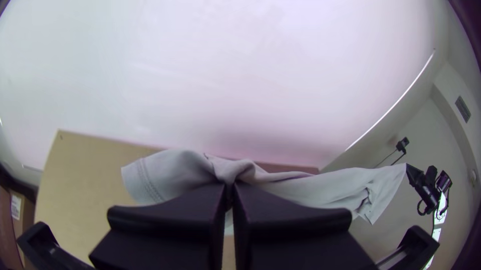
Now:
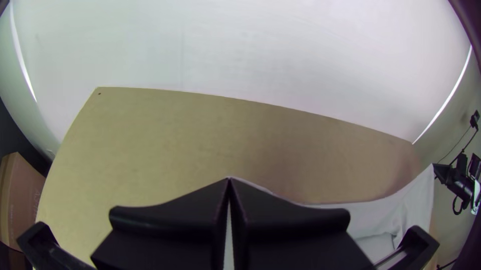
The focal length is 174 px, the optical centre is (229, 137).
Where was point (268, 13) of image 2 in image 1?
[181, 98]
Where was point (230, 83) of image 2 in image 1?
[153, 138]
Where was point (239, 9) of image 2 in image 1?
[161, 95]
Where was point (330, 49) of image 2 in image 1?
[227, 118]
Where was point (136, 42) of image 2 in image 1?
[90, 106]
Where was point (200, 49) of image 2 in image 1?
[134, 118]
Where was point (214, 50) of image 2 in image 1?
[143, 119]
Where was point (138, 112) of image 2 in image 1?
[94, 159]
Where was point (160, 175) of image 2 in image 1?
[114, 205]
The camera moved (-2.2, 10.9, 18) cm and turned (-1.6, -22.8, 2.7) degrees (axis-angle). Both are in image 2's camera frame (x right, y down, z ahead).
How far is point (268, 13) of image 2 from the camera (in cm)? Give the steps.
Match in image 1: (181, 98)
Lens distortion: too large to triangulate
Estimated depth ≈ 23.5 cm
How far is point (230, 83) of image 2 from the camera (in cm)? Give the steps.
Match in image 1: (153, 138)
Lens distortion: too large to triangulate
Estimated depth ≈ 35.2 cm
